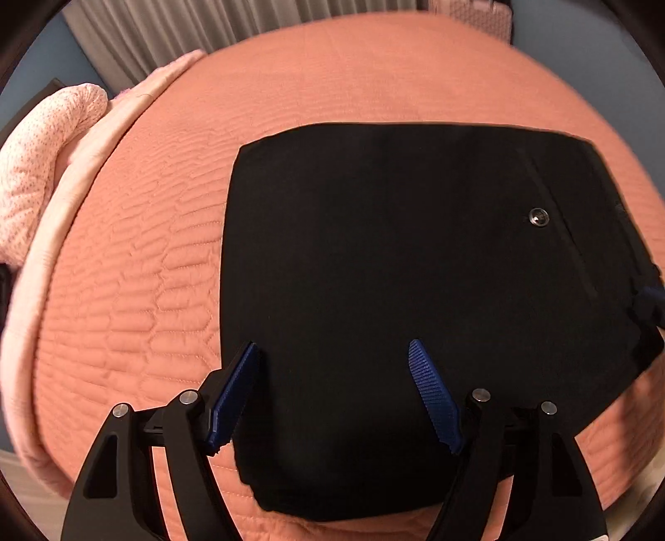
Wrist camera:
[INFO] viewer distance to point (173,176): 27.3cm.
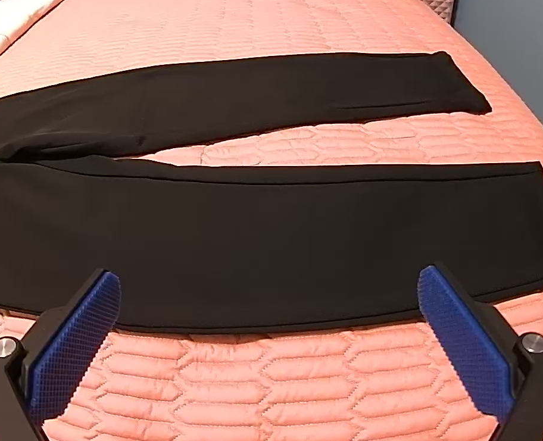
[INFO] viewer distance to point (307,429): 25.3cm.
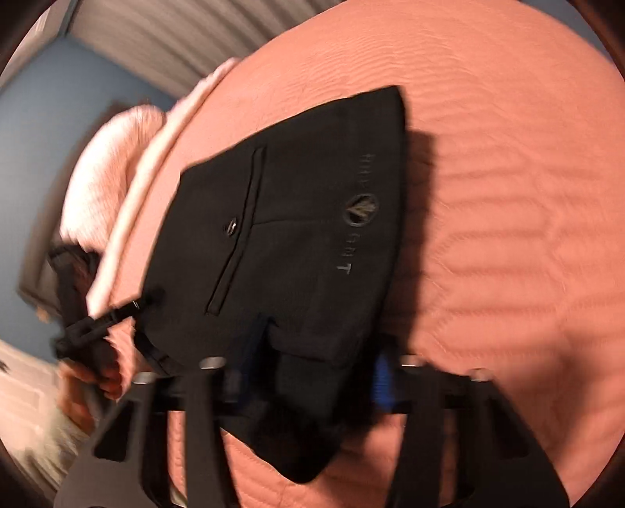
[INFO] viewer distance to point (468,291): 10.2cm.
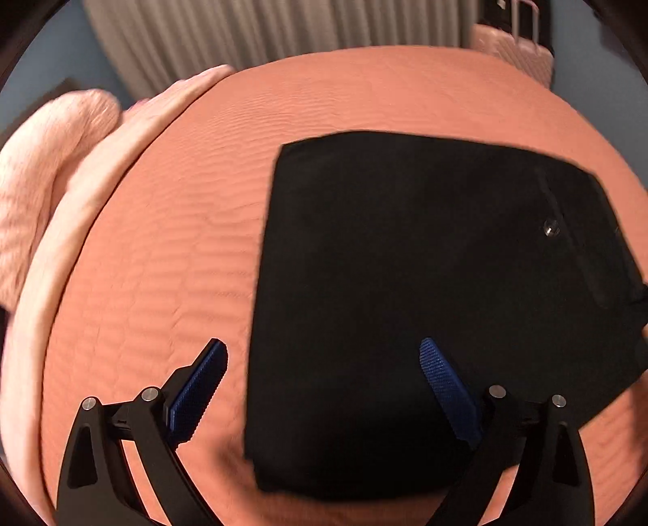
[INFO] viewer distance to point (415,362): 12.2cm.
